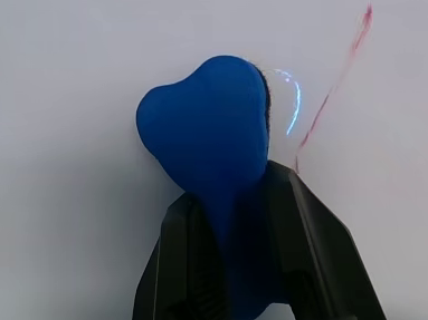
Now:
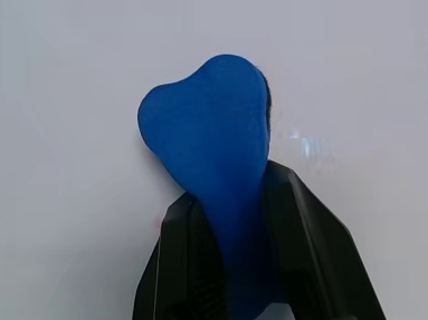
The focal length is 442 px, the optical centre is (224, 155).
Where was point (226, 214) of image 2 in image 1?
moved
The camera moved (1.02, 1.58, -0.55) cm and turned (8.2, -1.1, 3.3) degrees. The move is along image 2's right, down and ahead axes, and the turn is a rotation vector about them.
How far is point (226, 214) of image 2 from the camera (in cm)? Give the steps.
In image 1: it moved, so can't triangulate
Depth ≈ 12.4 cm
